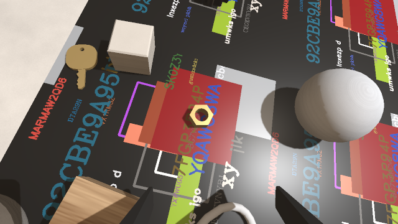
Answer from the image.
Q1. Depth check: which is nearer the camera, the key at (x=81, y=61) or the ball at (x=339, y=105)?
A1. Of the key at (x=81, y=61) and the ball at (x=339, y=105), nearest the camera position is the ball.

Q2. Can you tell how far the block at (x=93, y=203) is from the camera?
A2. The distance from the camera to the block at (x=93, y=203) is 5.5 in.

Q3. Report the depth value at the nut at (x=203, y=111).
A3. In this image, the depth of the nut at (x=203, y=111) is roughly 7.7 in.

